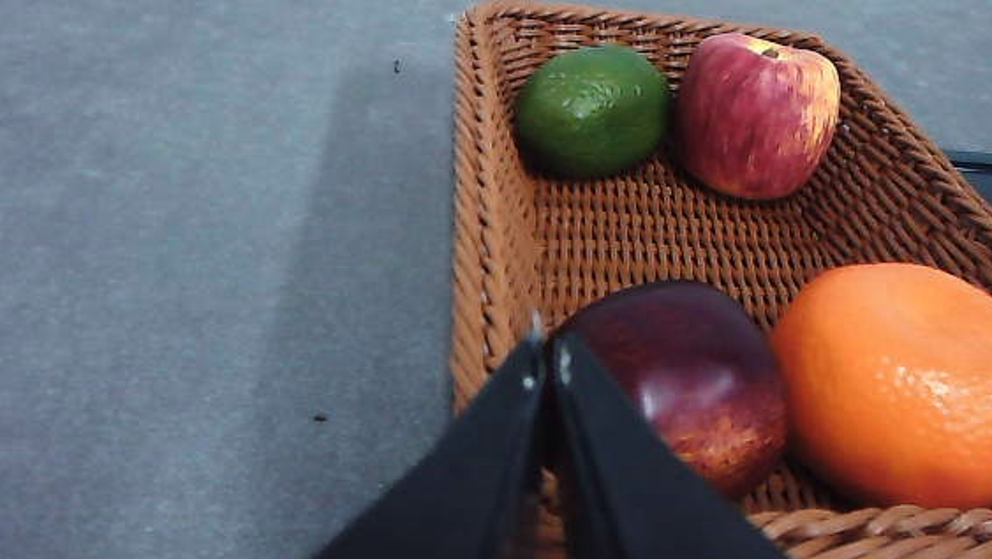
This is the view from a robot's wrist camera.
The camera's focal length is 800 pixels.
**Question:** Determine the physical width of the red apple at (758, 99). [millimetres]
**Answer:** About 67 millimetres, judging by the image.

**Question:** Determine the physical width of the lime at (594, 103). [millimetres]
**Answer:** About 68 millimetres, judging by the image.

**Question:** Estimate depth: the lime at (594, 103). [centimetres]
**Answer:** Somewhere near 33.6 centimetres.

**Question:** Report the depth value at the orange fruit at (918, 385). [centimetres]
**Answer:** The depth is 20.9 centimetres.

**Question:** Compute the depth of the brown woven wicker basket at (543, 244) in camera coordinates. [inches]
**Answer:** Roughly 12.8 inches.

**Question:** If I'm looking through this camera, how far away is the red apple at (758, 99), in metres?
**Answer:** It's 0.333 metres away.

